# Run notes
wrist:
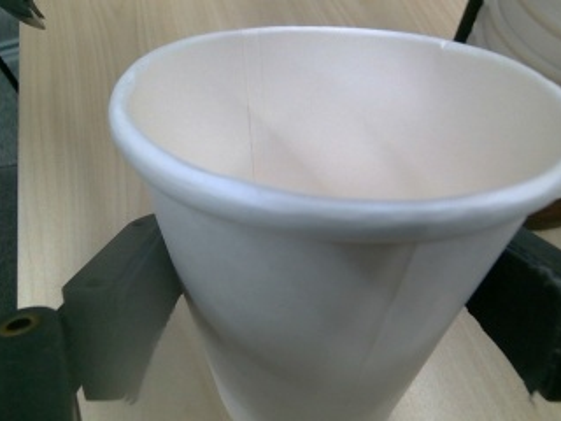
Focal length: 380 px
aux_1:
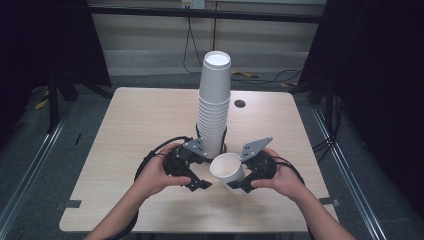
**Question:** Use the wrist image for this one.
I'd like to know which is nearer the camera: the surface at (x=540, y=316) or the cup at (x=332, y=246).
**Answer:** cup at (x=332, y=246)

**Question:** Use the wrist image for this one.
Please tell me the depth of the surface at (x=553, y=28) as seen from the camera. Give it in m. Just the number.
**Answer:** 0.123

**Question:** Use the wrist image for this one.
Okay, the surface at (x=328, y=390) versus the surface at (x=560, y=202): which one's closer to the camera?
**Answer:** surface at (x=328, y=390)

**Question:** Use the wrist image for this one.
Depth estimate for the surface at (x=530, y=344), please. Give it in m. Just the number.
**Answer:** 0.072

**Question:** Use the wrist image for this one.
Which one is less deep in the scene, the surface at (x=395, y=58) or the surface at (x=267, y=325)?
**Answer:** surface at (x=267, y=325)

